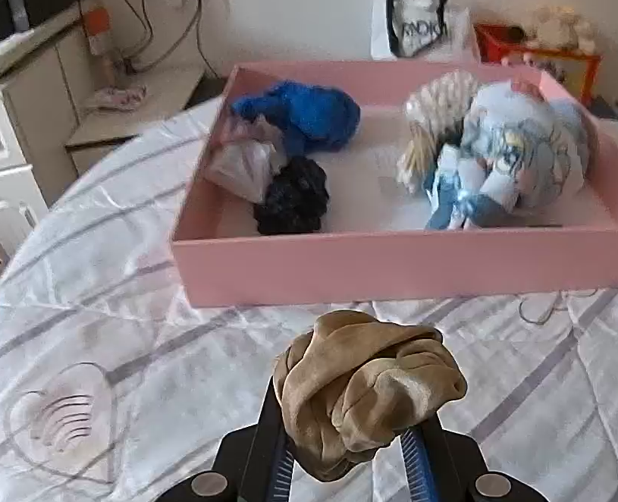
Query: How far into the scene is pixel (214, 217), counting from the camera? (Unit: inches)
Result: 12.7
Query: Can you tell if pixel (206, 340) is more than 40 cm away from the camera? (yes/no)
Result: No
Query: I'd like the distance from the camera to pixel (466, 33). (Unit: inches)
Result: 47.7
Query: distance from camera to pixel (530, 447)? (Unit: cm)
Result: 20.0
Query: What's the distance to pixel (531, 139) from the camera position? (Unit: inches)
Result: 10.0
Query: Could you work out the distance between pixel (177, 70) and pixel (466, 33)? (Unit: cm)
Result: 88.3
